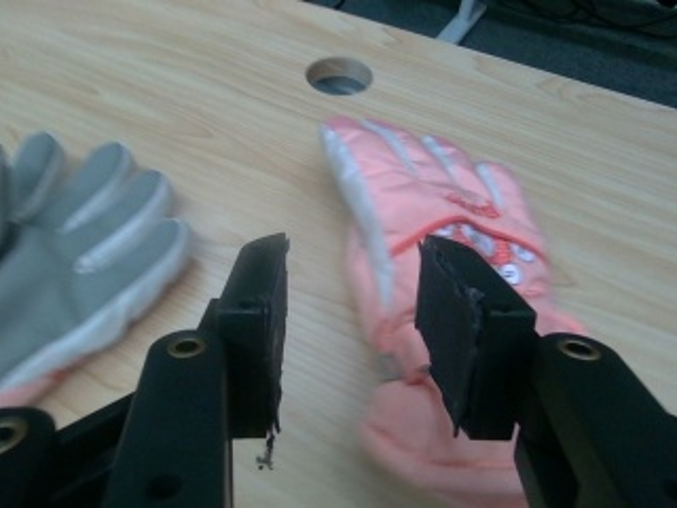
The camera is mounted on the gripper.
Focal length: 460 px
- Say the depth of the pink glove near <390, 208>. [millimeters]
- 201 millimetres.
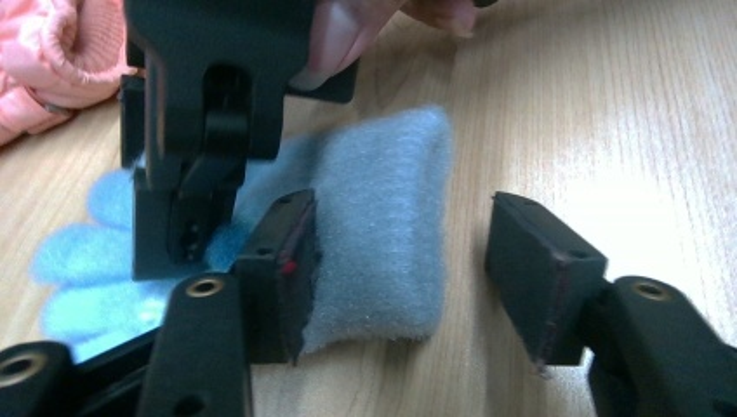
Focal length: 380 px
- Say the depth of the cuff near <383, 226>. [millimeters]
- 92 millimetres.
